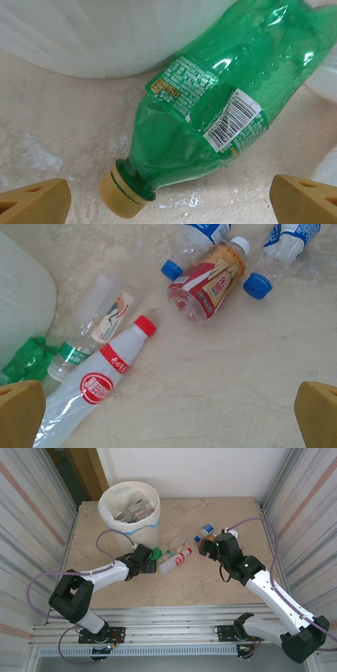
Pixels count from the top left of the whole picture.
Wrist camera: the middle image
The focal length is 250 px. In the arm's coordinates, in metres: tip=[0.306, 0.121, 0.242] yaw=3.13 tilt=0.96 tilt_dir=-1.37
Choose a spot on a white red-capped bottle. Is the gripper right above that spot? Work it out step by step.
White red-capped bottle: at (95, 384)
Spot straight below the gripper: (229, 415)
Gap right in the picture ≈ -0.149 m
Gap up in the picture ≈ 0.034 m
Picture right, in the arm's axes = (cos(yaw), sin(yaw)) = (cos(3.13), sin(3.13)) = (-1.000, 0.012)
Picture up, in the arm's axes = (-sin(yaw), cos(yaw)) = (-0.012, -1.000)
Move = gap right · picture right + gap up · picture up = -0.149 · (-1.000, 0.012) + 0.034 · (-0.012, -1.000) = (0.149, -0.036) m
Target = tip + move = (0.306, 0.121) + (0.149, -0.036) = (0.455, 0.085) m
Length of the move = √(0.149² + (-0.036)²) = 0.153 m
Lined up (within 0.02 m)? 0.153 ≥ 0.02, so no
